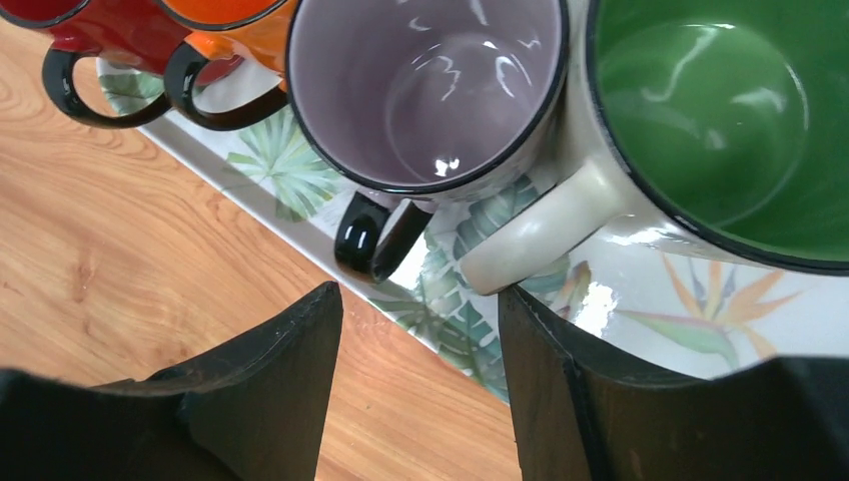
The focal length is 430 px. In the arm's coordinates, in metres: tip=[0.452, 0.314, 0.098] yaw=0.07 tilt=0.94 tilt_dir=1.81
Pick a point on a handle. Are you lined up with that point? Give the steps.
Handle: pixel (369, 260)
Going straight down, the gripper lands at: (441, 278)
Gap right in the picture ≈ -0.010 m
Gap up in the picture ≈ 0.011 m
Picture right, in the arm's axes = (cos(yaw), sin(yaw)) = (cos(0.07), sin(0.07)) = (0.998, 0.070)
Picture up, in the arm's axes = (-sin(yaw), cos(yaw)) = (-0.070, 0.998)
Move = gap right × picture right + gap up × picture up = -0.010 × (0.998, 0.070) + 0.011 × (-0.070, 0.998) = (-0.011, 0.010) m
Target = tip + move = (0.452, 0.314) + (-0.011, 0.010) = (0.441, 0.324) m
Distance to move = √((-0.011)² + 0.010²) = 0.015 m
Lined up (within 0.02 m)? 0.015 < 0.02, so yes
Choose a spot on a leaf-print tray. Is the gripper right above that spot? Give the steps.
Leaf-print tray: pixel (703, 315)
Going straight down, the gripper lands at: (441, 278)
Gap right in the picture ≈ 0.118 m
Gap up in the picture ≈ -0.015 m
Picture right, in the arm's axes = (cos(yaw), sin(yaw)) = (cos(0.07), sin(0.07)) = (0.998, 0.070)
Picture up, in the arm's axes = (-sin(yaw), cos(yaw)) = (-0.070, 0.998)
Move = gap right × picture right + gap up × picture up = 0.118 × (0.998, 0.070) + (-0.015) × (-0.070, 0.998) = (0.119, -0.007) m
Target = tip + move = (0.452, 0.314) + (0.119, -0.007) = (0.571, 0.307) m
Distance to move = √(0.119² + (-0.007)²) = 0.119 m
Lined up (within 0.02 m)? 0.119 ≥ 0.02, so no
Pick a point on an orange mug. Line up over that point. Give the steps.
Orange mug: pixel (239, 27)
Going straight down, the gripper lands at: (441, 278)
Gap right in the picture ≈ -0.052 m
Gap up in the picture ≈ 0.091 m
Picture right, in the arm's axes = (cos(yaw), sin(yaw)) = (cos(0.07), sin(0.07)) = (0.998, 0.070)
Picture up, in the arm's axes = (-sin(yaw), cos(yaw)) = (-0.070, 0.998)
Move = gap right × picture right + gap up × picture up = -0.052 × (0.998, 0.070) + 0.091 × (-0.070, 0.998) = (-0.058, 0.087) m
Target = tip + move = (0.452, 0.314) + (-0.058, 0.087) = (0.394, 0.401) m
Distance to move = √((-0.058)² + 0.087²) = 0.105 m
Lined up to begin with (within 0.02 m)? 0.105 ≥ 0.02, so no
